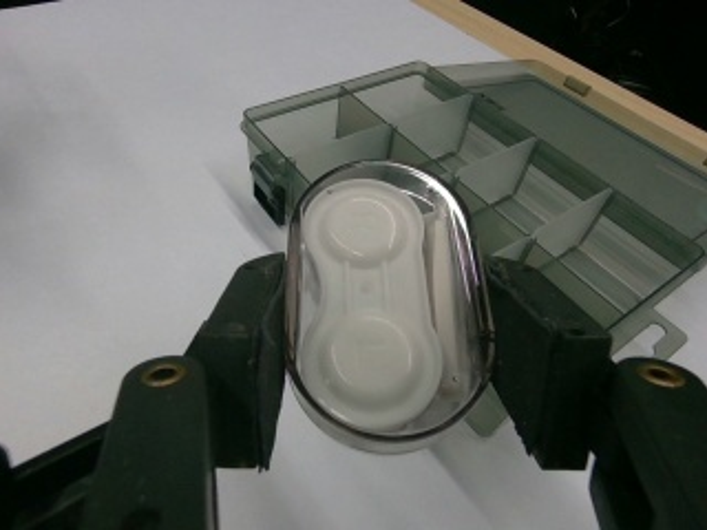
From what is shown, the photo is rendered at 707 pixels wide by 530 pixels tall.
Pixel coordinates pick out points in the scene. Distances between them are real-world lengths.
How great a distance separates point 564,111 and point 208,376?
1.167 ft

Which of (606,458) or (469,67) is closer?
(606,458)

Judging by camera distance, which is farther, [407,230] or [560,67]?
[560,67]

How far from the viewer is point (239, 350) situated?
66 millimetres

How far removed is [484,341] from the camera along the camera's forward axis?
0.086 meters

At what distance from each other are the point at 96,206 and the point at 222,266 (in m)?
0.082

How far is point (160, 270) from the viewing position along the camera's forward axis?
0.230m

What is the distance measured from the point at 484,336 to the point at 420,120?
20.4 cm

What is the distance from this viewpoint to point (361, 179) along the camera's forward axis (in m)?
0.089

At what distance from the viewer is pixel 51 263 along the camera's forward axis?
0.226m

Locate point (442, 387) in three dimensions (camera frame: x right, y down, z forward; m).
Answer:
(0.015, 0.020, 0.080)

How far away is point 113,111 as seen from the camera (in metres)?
0.311

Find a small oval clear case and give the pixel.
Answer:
[385, 321]

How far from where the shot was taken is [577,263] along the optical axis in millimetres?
256

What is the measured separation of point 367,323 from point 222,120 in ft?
0.900

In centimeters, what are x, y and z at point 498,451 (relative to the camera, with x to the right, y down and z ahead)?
(5.7, 7.3, 18.9)

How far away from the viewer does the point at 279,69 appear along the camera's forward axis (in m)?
0.366

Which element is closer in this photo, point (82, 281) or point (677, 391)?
point (677, 391)
